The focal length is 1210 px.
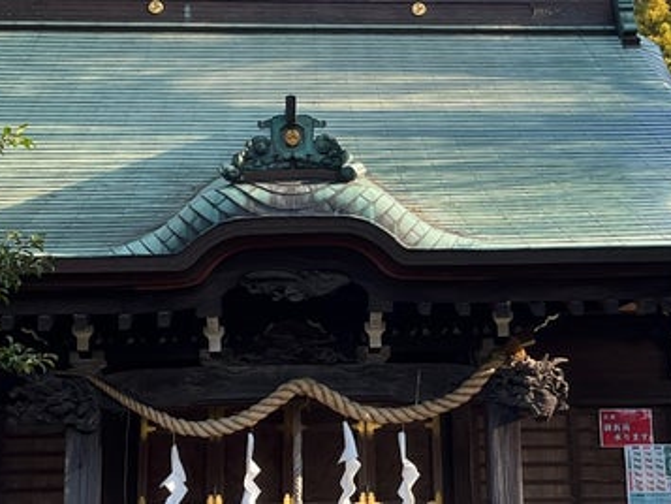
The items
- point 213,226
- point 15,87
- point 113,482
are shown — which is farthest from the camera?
point 15,87

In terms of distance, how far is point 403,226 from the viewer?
6.97m

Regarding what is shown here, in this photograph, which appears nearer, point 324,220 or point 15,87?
point 324,220

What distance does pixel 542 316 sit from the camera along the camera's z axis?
23.8 ft

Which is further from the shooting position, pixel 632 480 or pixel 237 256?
pixel 632 480

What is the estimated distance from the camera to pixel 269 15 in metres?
12.3

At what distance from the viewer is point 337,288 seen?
7138mm

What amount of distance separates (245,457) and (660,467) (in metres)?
2.83

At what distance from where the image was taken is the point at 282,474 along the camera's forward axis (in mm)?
7812

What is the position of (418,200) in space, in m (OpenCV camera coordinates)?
(0.56, -0.35, 8.15)

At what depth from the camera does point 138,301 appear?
7046 mm

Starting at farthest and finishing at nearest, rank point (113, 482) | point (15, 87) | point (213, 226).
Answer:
point (15, 87), point (113, 482), point (213, 226)

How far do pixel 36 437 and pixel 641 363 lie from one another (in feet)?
13.7

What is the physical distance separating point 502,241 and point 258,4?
603 centimetres

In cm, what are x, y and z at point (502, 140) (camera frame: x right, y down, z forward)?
(132, -88, 952)

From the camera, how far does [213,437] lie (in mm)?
7496

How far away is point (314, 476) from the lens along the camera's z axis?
7879 millimetres

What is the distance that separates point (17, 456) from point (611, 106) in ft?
18.4

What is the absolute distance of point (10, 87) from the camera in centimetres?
1063

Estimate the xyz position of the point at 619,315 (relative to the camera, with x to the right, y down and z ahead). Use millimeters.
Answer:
(1898, 421, 8028)

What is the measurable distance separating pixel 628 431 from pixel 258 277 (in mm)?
2971

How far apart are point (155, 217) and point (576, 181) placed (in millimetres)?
2941
